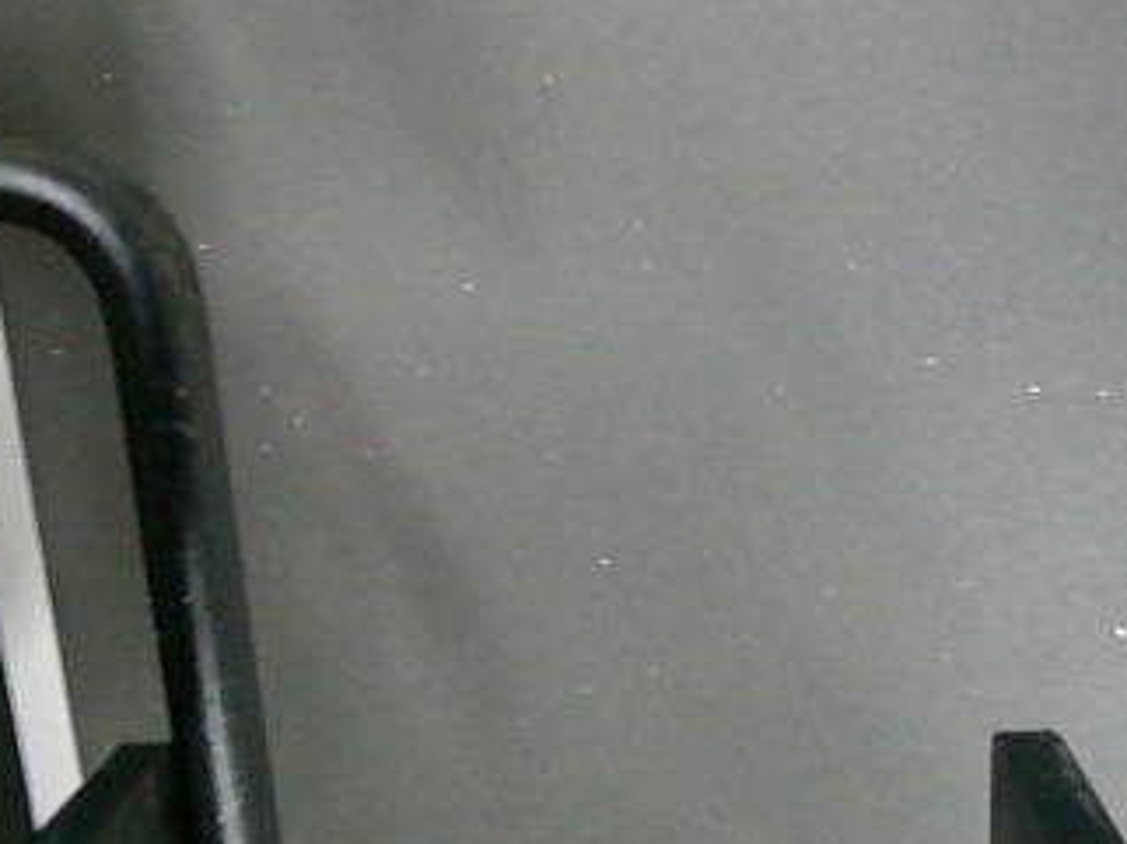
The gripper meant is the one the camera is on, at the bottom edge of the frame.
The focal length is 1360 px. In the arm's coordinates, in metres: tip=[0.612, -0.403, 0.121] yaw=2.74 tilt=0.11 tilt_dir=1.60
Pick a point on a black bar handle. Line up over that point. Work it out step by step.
Black bar handle: at (190, 579)
Spot straight below the gripper: (609, 487)
Error right in the picture ~ -0.040 m
Error up in the picture ~ 0.040 m (measured in the arm's xy plane; from this camera angle, the point appears below the landing spot)
Picture right, in the arm's axes = (cos(yaw), sin(yaw)) = (cos(2.74), sin(2.74)) = (-0.920, 0.391)
Picture up, in the arm's axes = (-sin(yaw), cos(yaw)) = (-0.391, -0.920)
Move = error right * picture right + error up * picture up = -0.040 * (-0.920, 0.391) + 0.040 * (-0.391, -0.920) = (0.021, -0.052) m
Goal = tip + move = (0.612, -0.403) + (0.021, -0.052) = (0.633, -0.455) m
Distance to move = sqrt(0.021**2 + (-0.052)**2) = 0.056 m
Lined up to begin with (within 0.02 m)? 0.056 >= 0.02, so no
